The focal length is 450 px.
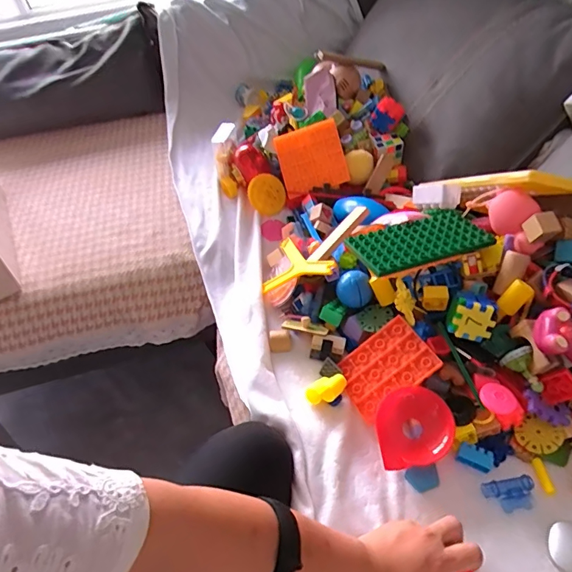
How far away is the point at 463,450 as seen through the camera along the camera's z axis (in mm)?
554

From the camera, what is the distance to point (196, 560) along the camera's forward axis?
1.005 ft

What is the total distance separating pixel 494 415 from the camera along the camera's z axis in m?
0.55

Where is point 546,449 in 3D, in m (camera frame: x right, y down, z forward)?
(0.311, 0.196, 0.542)

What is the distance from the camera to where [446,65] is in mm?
871

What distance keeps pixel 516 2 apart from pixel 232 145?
0.58 meters

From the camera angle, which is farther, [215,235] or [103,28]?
[103,28]

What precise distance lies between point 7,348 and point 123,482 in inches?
25.53

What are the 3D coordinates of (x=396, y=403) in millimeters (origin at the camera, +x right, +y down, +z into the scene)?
(139, 148, 573)

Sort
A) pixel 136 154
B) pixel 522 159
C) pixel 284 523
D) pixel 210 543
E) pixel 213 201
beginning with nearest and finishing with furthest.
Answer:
pixel 210 543 < pixel 284 523 < pixel 522 159 < pixel 213 201 < pixel 136 154

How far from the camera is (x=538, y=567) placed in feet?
1.58

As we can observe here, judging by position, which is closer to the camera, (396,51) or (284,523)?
(284,523)

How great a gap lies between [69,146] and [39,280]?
49.5 centimetres

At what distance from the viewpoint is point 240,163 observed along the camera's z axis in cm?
92.1

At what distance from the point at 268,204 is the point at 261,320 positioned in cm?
29.6

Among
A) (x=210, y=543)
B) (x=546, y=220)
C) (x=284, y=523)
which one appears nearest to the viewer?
(x=210, y=543)

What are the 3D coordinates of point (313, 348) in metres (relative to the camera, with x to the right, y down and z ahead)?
(0.040, 0.092, 0.666)

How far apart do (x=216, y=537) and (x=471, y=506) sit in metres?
0.35

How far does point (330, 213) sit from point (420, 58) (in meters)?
0.39

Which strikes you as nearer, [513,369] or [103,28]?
[513,369]

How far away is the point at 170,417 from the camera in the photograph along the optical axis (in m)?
1.05

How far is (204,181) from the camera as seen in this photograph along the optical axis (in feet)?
3.19

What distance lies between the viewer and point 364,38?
112.7 centimetres
